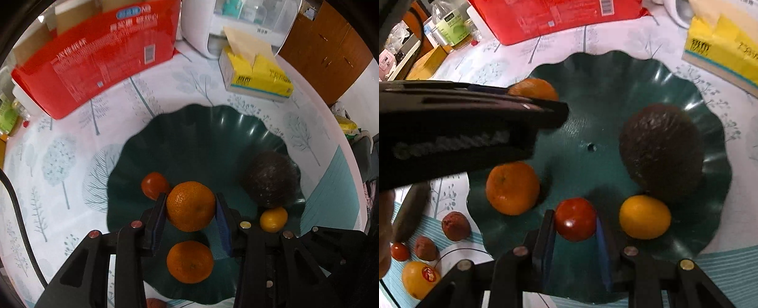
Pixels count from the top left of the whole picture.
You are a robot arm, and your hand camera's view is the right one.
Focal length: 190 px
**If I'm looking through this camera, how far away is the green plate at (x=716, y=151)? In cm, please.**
11.8 centimetres

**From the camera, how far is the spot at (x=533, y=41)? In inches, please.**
11.5 inches

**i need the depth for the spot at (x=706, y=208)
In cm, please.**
10.4 centimetres

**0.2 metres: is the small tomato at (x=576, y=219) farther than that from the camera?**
no

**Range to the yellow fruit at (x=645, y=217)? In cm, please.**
10.7 centimetres

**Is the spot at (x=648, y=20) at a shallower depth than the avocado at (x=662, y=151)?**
no

